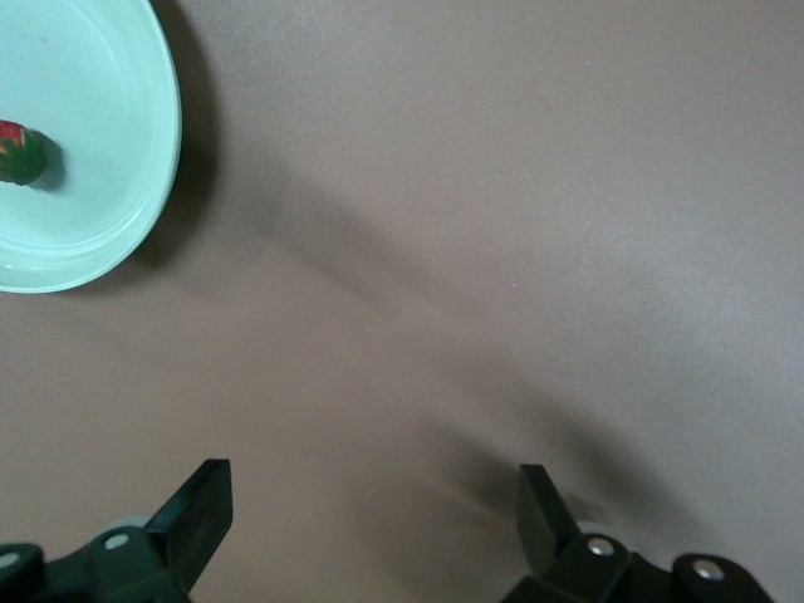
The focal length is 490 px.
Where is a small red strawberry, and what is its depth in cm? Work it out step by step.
Position in the image: (23, 160)
Edge pixels: (23, 127), (23, 184)
Apparent size = 184 - 127 = 57 px
Physical size ≈ 2.8 cm
Depth = focal length × physical size / apparent size = 490 × 2.8 / 57 = 24.1 cm
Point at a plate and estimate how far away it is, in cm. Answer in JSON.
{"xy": [88, 74], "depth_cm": 25.1}
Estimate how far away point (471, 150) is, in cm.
25.4
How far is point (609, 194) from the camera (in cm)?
25.6
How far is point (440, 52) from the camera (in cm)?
24.1
